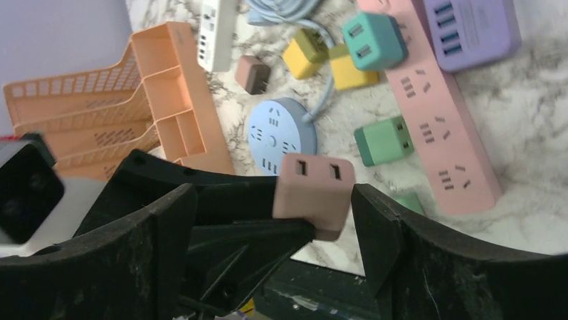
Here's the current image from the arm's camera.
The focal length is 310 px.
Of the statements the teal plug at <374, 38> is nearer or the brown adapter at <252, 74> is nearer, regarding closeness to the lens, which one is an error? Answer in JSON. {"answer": "the brown adapter is nearer"}
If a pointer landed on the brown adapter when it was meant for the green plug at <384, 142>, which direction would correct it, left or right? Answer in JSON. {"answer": "right"}
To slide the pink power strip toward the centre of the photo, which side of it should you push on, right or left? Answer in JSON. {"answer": "right"}
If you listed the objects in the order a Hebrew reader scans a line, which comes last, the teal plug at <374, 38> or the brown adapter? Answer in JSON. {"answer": "the brown adapter"}
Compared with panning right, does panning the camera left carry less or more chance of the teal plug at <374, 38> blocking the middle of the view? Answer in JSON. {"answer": "less"}
